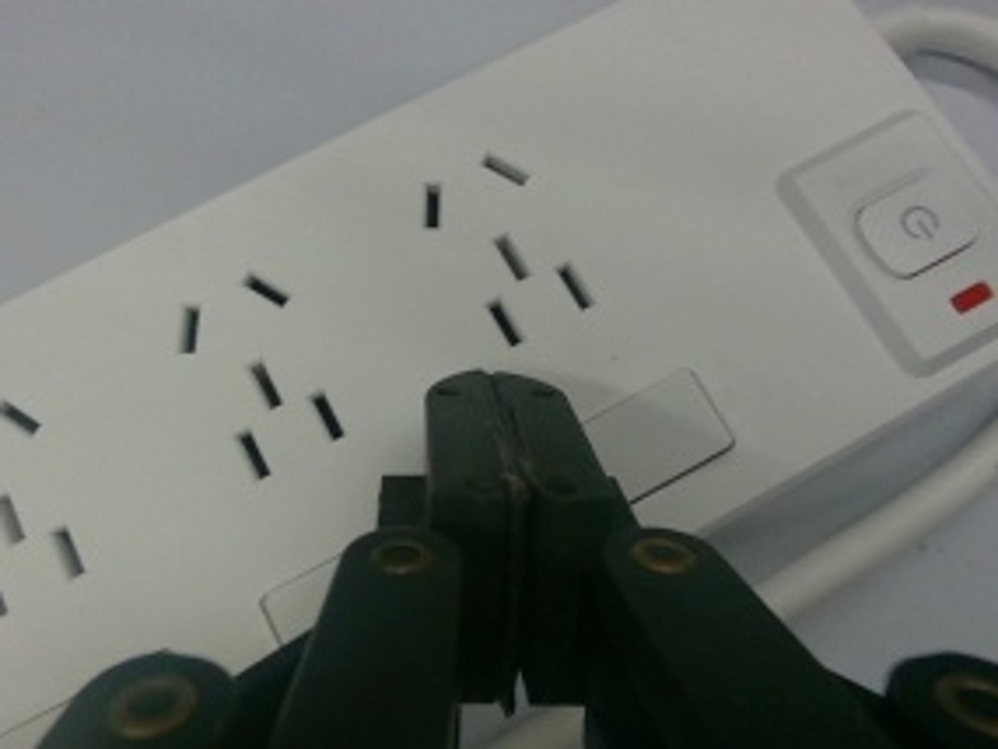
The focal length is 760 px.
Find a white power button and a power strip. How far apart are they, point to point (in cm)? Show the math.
White power button: pixel (915, 225), depth ≈ 11.9 cm
Power strip: pixel (677, 222), depth ≈ 12.3 cm
Gap in the image plane ≈ 3.6 cm
Depth gap = 12.3 - 11.9 = 0.4 cm
Total distance = sqrt(gap in the image plane^2 + depth gap^2) = sqrt(3.6^2 + 0.4^2) = 3.6 cm
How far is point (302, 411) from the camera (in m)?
0.118
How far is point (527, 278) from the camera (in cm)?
12.2
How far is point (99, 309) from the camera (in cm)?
12.3
